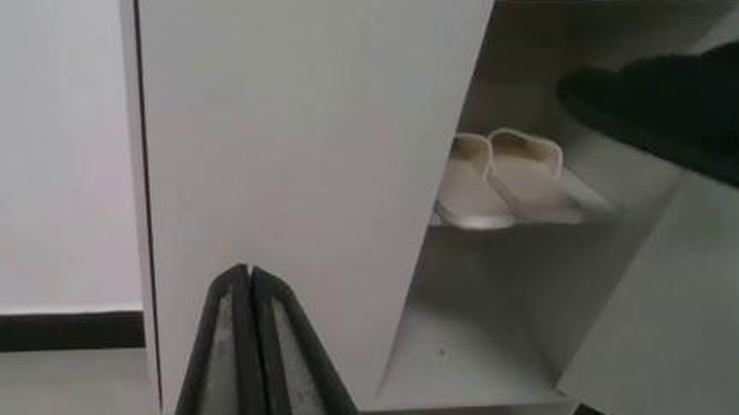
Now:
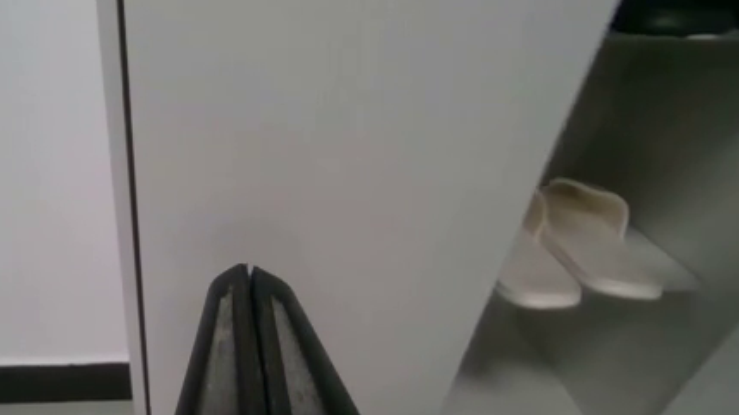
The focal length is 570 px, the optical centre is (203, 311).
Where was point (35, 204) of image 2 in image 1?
[57, 162]
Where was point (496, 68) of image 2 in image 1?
[420, 18]
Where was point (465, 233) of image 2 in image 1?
[408, 154]
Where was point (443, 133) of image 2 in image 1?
[384, 70]
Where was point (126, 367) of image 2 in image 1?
[136, 314]
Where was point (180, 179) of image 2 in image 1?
[185, 108]
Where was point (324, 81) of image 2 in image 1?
[292, 29]
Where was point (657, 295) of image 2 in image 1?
[579, 220]
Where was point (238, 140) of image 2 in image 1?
[228, 75]
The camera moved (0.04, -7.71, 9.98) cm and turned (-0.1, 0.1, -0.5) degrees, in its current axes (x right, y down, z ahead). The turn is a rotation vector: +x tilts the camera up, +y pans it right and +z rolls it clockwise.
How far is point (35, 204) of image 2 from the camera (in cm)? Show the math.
Same point in image 1: (57, 162)
Lens distortion: small
Without the rotation = (57, 162) rotated by (0.1, -0.1, 0.5) degrees = (57, 160)
Parallax in y = 160 - 204 = -44 px
Pixels from centre = 160 - 311 = -151 px
Depth = (focal length * move down - pixels from centre * move ahead) / parallax = (570 * (-7.71) - (-151) * 9.98) / (-44) = (-4394.7 - (-1506.98)) / (-44) = -2887.72 / (-44) = 65.6 cm
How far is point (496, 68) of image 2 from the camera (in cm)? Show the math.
Same point in image 1: (420, 18)
Lens distortion: small
Without the rotation = (420, 18) rotated by (0.1, -0.1, 0.5) degrees = (422, 19)
Parallax in x = 422 - 496 = -74 px
Pixels from centre = 422 - 203 = 219 px
Depth = (focal length * move right - pixels from centre * move ahead) / parallax = (570 * 0.04 - 219 * 9.98) / (-74) = (22.8 - 2185.62) / (-74) = -2162.82 / (-74) = 29.2 cm
